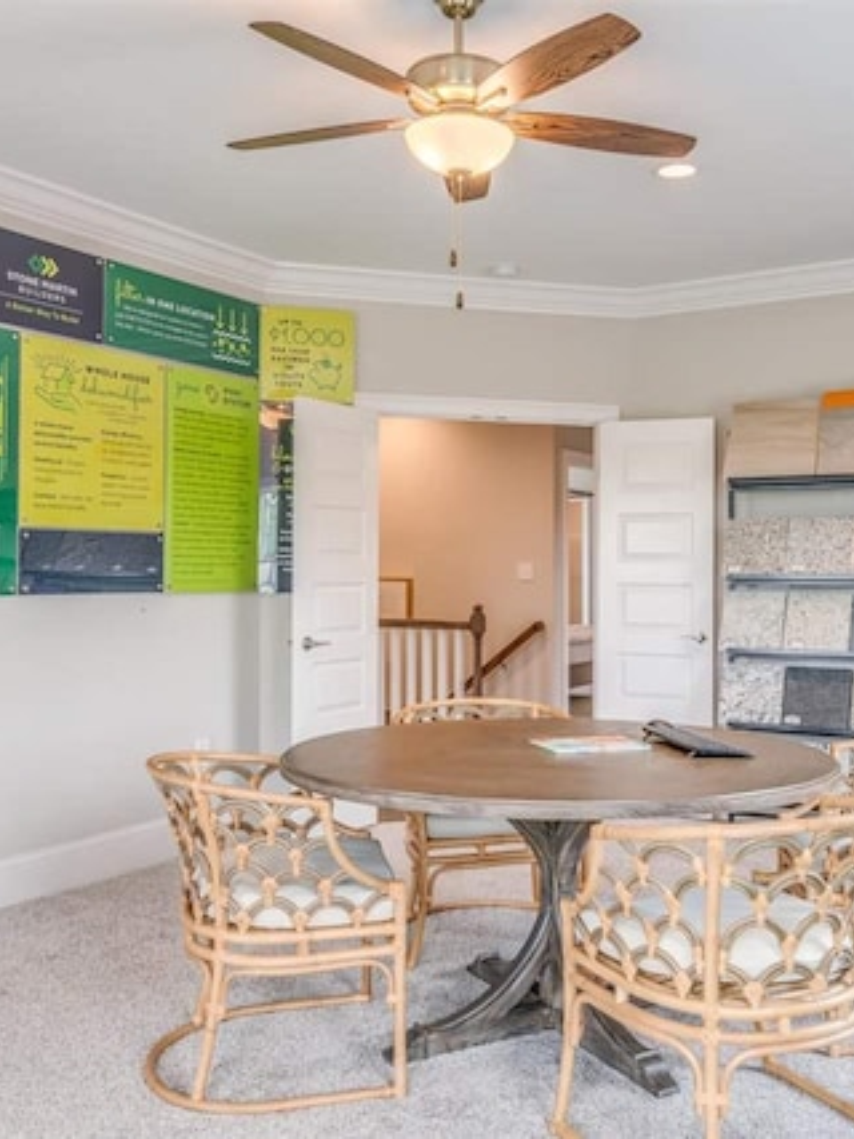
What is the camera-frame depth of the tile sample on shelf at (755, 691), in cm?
498.4
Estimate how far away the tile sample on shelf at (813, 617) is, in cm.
491.8
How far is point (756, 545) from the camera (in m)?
5.023
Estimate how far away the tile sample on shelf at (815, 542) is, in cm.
491.0
